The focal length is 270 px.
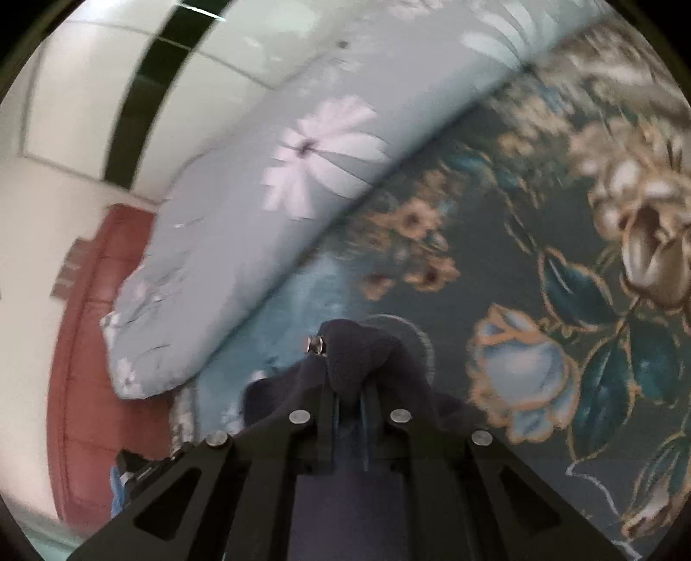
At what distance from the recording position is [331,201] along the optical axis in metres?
0.266

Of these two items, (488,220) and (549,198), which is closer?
(549,198)

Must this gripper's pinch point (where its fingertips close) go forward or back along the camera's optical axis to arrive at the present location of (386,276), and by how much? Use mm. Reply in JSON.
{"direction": "forward", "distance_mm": 97}

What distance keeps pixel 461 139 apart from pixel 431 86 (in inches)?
2.33

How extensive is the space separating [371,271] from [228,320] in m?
0.288

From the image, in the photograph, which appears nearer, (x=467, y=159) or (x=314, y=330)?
(x=467, y=159)

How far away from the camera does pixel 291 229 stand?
294 mm

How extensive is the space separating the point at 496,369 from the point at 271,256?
0.275 meters

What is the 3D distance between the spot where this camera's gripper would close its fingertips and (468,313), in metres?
0.093

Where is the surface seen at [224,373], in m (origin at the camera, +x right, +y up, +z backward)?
(-0.231, -0.154, -0.462)

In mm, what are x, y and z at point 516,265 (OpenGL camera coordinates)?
(112, 19, -144)

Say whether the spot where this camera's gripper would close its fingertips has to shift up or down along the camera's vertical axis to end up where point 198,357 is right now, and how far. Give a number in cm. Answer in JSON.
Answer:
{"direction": "down", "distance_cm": 10.5}

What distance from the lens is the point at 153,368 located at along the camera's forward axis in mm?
644

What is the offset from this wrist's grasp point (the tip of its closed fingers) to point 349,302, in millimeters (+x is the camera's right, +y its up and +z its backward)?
(5, 29, -124)

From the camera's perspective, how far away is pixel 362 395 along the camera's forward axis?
93 mm

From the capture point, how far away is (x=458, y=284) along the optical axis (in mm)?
175

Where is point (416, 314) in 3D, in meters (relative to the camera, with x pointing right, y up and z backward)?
(0.055, -0.015, -0.195)

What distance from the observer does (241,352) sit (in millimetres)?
419

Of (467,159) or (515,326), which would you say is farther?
(467,159)

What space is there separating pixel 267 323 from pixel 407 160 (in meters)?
0.277

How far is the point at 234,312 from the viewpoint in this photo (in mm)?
399

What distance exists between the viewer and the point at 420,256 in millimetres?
205

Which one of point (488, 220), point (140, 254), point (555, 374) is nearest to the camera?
point (555, 374)

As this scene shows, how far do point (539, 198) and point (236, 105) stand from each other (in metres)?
1.513

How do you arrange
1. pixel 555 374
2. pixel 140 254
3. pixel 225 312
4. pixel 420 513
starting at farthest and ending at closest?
pixel 140 254 > pixel 225 312 > pixel 555 374 > pixel 420 513

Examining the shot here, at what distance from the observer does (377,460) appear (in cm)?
6.5

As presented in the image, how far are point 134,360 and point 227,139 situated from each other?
3.594ft
